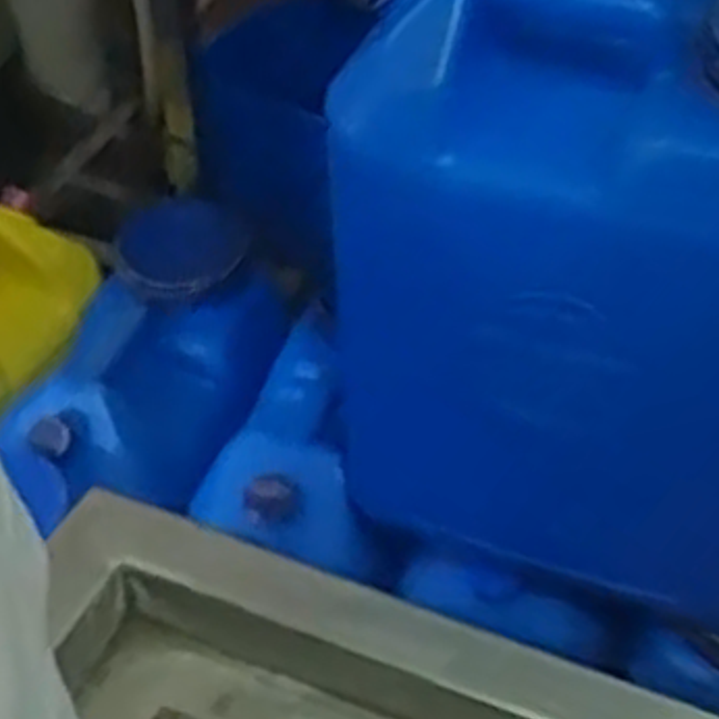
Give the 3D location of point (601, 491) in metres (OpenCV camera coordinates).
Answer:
(0.154, 0.084, 0.890)

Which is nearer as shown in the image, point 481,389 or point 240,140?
point 481,389

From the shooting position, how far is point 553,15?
31.57 inches

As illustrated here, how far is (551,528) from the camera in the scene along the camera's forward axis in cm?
93.7

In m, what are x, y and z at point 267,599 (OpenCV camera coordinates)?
(-0.029, 0.075, 0.437)

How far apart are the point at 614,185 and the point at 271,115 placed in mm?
874

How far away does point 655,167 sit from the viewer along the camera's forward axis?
767 millimetres

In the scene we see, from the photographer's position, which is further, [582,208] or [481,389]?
[481,389]

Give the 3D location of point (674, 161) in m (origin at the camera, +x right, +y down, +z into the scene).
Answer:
(0.167, -0.104, 0.761)

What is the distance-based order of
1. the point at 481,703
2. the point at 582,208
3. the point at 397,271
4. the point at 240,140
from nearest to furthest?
the point at 481,703, the point at 582,208, the point at 397,271, the point at 240,140

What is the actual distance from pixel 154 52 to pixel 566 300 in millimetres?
578

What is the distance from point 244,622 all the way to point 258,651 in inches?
0.46

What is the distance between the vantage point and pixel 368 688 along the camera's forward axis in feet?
1.411

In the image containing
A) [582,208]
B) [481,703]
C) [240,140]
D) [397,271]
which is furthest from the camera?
[240,140]

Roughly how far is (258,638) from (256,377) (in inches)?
33.31

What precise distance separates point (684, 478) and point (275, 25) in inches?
32.12

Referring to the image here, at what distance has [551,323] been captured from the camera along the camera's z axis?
822 mm

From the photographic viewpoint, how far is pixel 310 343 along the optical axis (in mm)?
1217

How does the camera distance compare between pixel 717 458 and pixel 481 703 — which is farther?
pixel 717 458

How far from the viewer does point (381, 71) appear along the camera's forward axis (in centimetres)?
80.8

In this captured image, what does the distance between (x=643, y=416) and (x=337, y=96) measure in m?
0.257

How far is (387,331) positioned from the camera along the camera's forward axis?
0.915 m

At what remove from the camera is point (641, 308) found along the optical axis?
2.572ft
